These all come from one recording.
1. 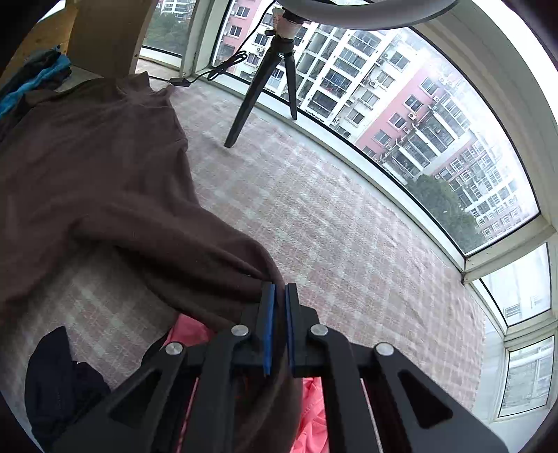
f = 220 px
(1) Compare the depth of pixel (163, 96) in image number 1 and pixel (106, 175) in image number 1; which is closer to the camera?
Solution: pixel (106, 175) in image number 1
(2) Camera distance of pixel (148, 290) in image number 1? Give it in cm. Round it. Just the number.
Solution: 15
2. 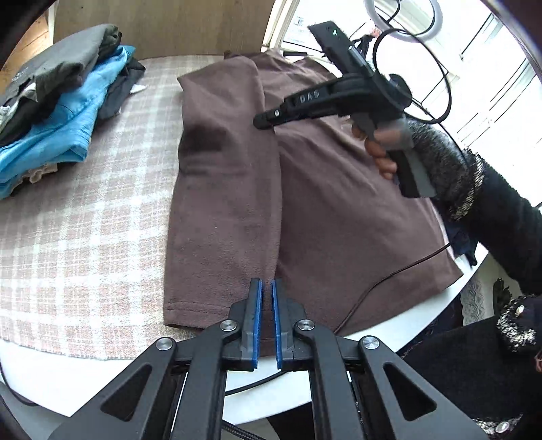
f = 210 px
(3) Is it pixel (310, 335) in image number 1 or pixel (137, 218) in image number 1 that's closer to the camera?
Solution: pixel (310, 335) in image number 1
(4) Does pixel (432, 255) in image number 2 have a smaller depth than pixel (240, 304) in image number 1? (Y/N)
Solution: N
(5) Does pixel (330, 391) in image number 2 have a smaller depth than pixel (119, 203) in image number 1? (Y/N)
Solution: Y
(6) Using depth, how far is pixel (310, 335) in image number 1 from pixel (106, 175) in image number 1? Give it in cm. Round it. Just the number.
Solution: 23
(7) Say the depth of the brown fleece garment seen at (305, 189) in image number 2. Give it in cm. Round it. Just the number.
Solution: 23
